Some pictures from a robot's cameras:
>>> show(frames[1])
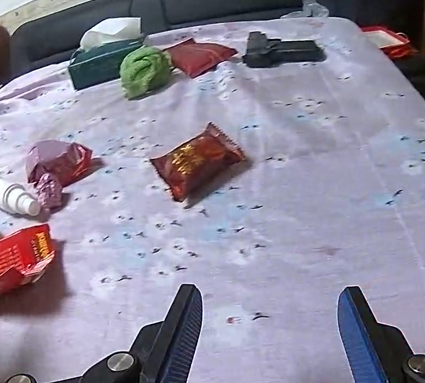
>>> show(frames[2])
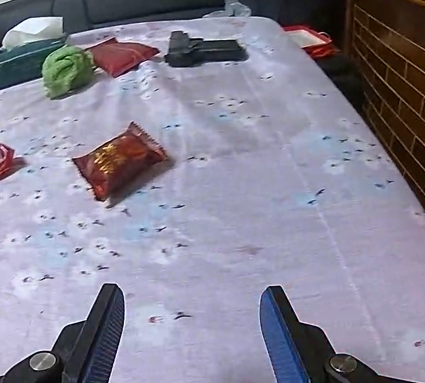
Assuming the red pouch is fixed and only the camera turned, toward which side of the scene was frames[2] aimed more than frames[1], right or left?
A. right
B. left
A
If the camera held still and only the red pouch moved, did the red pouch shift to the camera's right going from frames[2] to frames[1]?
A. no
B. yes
B
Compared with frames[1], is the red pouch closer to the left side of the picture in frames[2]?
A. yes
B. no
A
